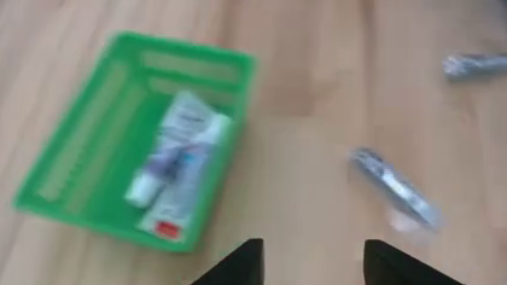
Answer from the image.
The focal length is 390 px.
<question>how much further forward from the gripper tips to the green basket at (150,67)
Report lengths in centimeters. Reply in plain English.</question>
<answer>Along the gripper's pointing direction, the green basket at (150,67) lies ahead of the fingertips by 21.9 centimeters.</answer>
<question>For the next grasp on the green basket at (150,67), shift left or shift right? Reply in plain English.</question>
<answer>The green basket at (150,67) lies to the gripper's left.</answer>
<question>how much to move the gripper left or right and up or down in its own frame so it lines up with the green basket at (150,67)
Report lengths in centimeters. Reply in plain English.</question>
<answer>To line the gripper up with the green basket at (150,67) in its own frame, it should move 11.2 centimeters to the left and 4.3 centimeters up.</answer>
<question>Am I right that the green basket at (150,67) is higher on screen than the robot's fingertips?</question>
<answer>Yes.</answer>
